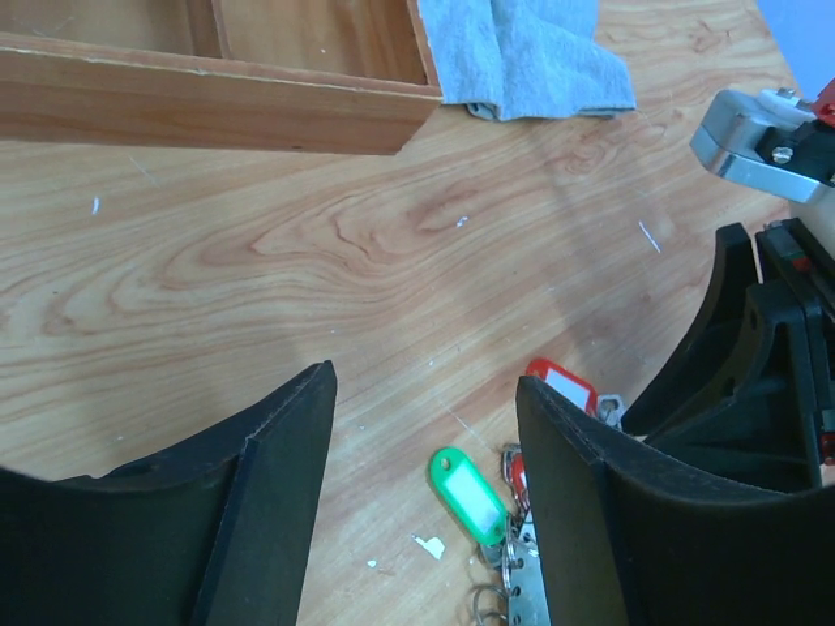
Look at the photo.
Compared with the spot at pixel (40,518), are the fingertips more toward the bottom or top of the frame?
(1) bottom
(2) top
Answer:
(2) top
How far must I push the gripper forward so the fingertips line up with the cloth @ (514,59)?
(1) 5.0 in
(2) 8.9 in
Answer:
(2) 8.9 in
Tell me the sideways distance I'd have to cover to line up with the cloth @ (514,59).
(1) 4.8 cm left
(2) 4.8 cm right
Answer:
(2) 4.8 cm right
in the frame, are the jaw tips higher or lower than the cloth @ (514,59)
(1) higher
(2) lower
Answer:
(2) lower
